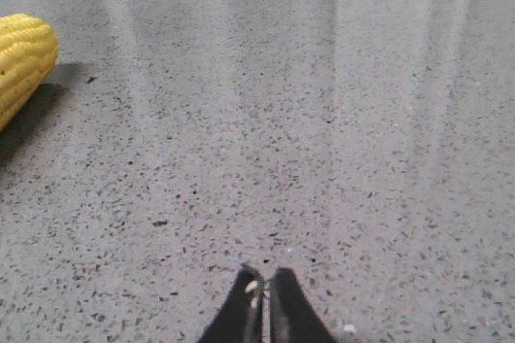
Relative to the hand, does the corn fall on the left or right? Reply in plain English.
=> To reach the corn, the hand has to go left.
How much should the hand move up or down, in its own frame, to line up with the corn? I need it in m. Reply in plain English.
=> For the arm to point straight at the corn, its up/down shift in the gripper's own frame is 0.038 m up.
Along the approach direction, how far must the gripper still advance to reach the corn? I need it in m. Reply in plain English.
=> The along-axis distance from the fingertips to the corn works out to 0.161 m.
